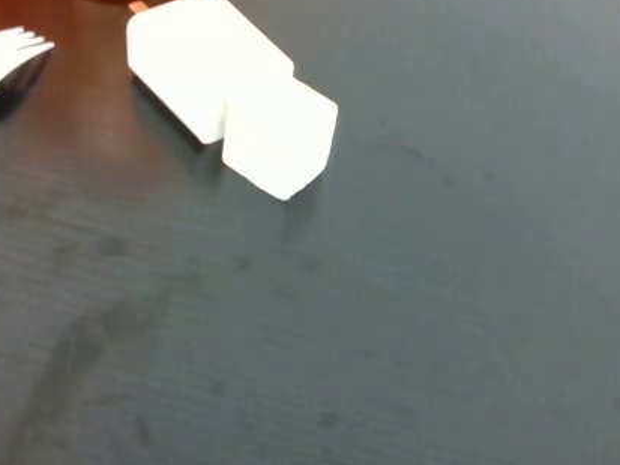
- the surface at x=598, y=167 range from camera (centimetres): 39.8
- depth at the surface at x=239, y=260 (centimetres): 33.3
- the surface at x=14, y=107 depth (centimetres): 36.4
